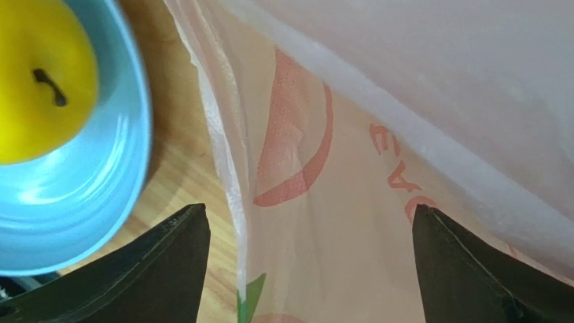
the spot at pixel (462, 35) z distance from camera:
21 centimetres.
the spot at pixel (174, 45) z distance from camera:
24 centimetres.
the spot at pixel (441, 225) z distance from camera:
12 centimetres.
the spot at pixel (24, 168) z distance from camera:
28 centimetres.
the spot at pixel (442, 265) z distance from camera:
11 centimetres.
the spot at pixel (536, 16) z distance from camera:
20 centimetres.
